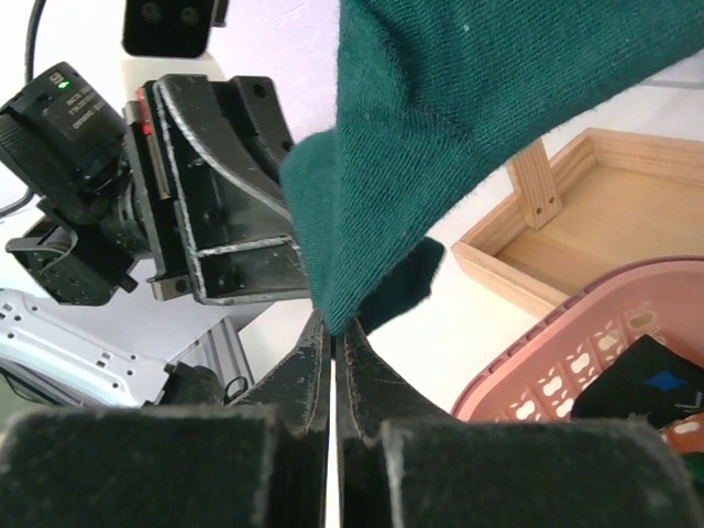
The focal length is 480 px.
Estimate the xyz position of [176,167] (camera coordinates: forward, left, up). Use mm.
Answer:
(200, 75, 41)

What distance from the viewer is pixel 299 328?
2.333ft

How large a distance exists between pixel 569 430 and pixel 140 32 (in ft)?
0.763

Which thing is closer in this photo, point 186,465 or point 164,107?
point 186,465

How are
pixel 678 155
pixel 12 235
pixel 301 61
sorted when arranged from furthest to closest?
1. pixel 301 61
2. pixel 678 155
3. pixel 12 235

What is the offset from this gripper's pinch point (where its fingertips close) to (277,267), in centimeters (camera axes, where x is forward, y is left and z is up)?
(4.1, 2.4, 1.5)

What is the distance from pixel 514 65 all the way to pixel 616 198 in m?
0.527

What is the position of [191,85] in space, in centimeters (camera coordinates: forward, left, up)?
(19.9, 6.8, 7.6)

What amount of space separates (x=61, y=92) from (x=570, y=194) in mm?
551

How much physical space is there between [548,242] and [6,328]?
1.915 feet

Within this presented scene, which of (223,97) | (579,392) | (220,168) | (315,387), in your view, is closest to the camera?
(315,387)

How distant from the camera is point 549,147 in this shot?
70.0cm

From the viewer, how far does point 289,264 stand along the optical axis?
0.610 feet

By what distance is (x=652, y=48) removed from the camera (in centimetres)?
9.5

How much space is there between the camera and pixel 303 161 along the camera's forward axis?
0.152 m

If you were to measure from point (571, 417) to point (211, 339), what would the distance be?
649 millimetres

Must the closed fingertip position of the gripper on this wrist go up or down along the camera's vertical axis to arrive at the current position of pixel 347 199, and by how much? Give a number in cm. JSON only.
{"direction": "up", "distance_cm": 3.2}

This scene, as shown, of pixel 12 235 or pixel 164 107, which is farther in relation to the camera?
pixel 12 235

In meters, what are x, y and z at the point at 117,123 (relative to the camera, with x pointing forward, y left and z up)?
(0.262, 0.132, 0.079)

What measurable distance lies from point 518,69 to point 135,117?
0.164 m

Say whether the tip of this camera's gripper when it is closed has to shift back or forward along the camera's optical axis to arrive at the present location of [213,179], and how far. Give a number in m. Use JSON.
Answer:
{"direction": "forward", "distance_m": 0.058}

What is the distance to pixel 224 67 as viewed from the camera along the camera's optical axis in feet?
2.279

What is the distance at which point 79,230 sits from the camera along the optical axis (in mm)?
287

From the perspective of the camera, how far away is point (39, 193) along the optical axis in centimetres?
26.0

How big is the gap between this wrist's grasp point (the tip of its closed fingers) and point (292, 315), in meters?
0.608

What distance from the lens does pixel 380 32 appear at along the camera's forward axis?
105 mm

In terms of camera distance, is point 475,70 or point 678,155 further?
point 678,155
